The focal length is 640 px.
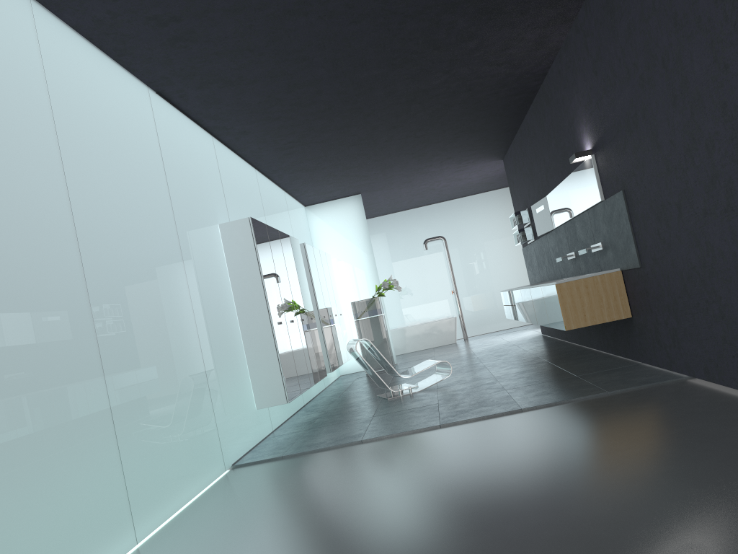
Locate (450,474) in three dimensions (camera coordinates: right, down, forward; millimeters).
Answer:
(554, 1252, 4368)

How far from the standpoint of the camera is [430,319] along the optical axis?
57.5ft

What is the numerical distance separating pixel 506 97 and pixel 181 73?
4.87m

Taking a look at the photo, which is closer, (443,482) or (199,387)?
(443,482)

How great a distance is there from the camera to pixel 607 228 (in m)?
7.25

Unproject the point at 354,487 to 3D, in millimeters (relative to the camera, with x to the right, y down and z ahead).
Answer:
(-100, 1398, 4538)

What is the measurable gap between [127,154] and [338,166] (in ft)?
19.6

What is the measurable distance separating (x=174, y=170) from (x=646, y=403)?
4.89 m

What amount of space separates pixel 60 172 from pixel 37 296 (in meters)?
1.01

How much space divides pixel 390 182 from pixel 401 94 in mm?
5396

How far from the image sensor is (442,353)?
13949 mm

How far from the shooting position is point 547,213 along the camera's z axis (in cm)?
1010

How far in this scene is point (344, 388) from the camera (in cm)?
1115

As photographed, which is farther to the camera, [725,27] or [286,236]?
[286,236]

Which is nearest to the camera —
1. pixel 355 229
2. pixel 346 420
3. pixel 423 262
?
pixel 346 420

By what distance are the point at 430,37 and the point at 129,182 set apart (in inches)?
131

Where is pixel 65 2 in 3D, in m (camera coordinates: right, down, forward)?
(-2.17, -2.05, 4.55)

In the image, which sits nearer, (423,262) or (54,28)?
(54,28)

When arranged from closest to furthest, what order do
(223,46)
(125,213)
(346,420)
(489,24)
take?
(125,213)
(223,46)
(489,24)
(346,420)

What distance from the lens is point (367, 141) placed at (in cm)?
986

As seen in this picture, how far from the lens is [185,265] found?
244 inches

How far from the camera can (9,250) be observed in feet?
11.7

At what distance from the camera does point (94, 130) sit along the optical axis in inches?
193
